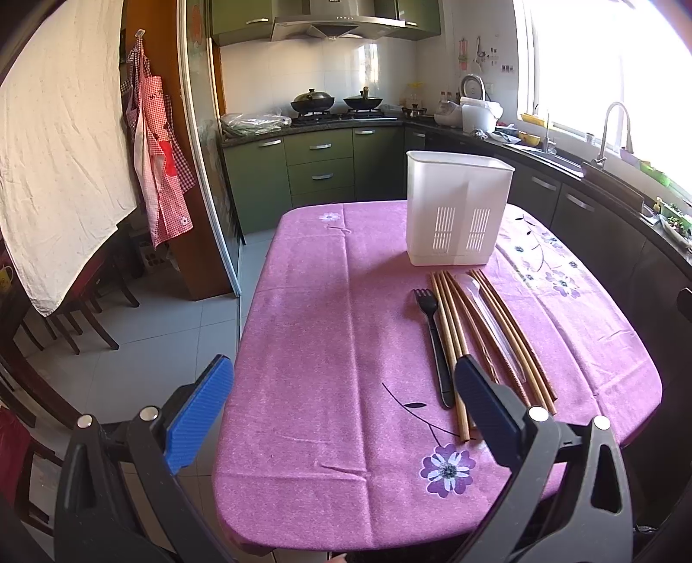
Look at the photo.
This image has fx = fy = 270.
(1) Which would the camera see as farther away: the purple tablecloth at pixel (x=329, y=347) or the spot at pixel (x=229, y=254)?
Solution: Given the purple tablecloth at pixel (x=329, y=347) and the spot at pixel (x=229, y=254), the farther one from the lens is the spot at pixel (x=229, y=254).
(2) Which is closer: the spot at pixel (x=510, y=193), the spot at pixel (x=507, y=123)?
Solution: Of the spot at pixel (x=510, y=193) and the spot at pixel (x=507, y=123), nearest the camera position is the spot at pixel (x=510, y=193).
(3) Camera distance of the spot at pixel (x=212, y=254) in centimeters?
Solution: Looking through the camera, the spot at pixel (x=212, y=254) is about 126.8cm away.
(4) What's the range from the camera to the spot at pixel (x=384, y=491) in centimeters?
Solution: Measured from the camera, the spot at pixel (x=384, y=491) is 16.1cm away.
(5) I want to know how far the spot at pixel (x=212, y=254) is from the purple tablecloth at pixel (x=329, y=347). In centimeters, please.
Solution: Going straight from the spot at pixel (x=212, y=254) to the purple tablecloth at pixel (x=329, y=347) covers 121.2cm.
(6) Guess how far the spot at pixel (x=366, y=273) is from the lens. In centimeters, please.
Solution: The estimated depth of the spot at pixel (x=366, y=273) from the camera is 37.9cm.
